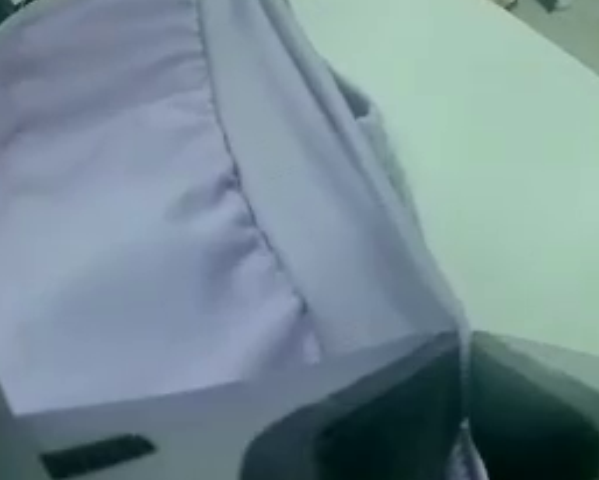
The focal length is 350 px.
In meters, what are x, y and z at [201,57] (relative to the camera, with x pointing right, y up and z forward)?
(-0.067, 0.106, 0.212)

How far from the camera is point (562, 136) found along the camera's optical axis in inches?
5.28

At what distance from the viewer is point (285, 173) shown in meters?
0.151

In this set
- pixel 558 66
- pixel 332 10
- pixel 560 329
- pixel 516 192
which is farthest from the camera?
pixel 332 10

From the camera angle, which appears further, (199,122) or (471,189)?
(199,122)

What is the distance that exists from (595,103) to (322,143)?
158 mm

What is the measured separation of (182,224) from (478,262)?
122 millimetres

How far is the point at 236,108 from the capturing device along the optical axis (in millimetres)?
172

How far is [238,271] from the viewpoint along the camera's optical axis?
147 millimetres

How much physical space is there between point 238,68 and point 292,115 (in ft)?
0.199

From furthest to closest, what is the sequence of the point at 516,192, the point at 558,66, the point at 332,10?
the point at 332,10, the point at 558,66, the point at 516,192

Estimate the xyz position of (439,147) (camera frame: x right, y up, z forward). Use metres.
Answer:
(0.063, 0.042, 0.151)

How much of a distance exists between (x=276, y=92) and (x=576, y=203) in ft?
0.494

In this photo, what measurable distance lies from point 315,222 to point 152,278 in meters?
0.083

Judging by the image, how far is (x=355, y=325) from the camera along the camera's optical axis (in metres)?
0.125

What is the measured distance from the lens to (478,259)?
12.4cm

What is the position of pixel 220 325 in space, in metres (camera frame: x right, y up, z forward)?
(-0.030, -0.032, 0.145)

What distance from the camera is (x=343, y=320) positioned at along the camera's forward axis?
127 mm

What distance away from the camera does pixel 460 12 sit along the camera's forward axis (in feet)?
0.663

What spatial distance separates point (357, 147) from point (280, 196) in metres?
0.037

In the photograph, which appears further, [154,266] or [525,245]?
[154,266]

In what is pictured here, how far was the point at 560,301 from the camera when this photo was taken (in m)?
0.106
